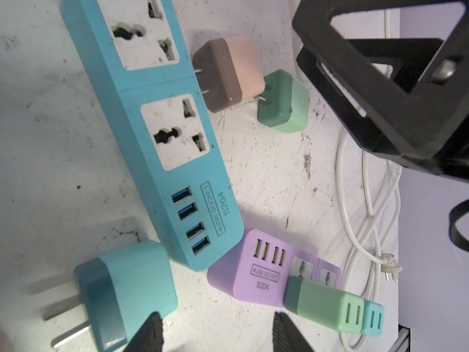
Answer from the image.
(1) If the picture were mirrored vertically, on which side of the purple socket strip would the loose teal plug at [128, 292] show up, right or left?
Solution: left
(2) If the loose teal plug at [128, 292] were knocked straight sideways toward the farther of the photo's left and right edges, which edge would it head for, right or left?
Solution: right
(3) Is this statement false or true: the green plug at [323, 305] is not to the right of the purple socket strip?
Solution: false
(4) If this photo were cut into a left photo and a right photo, which one, left or right, would the green plug at [323, 305] mostly be missing from?
Solution: left
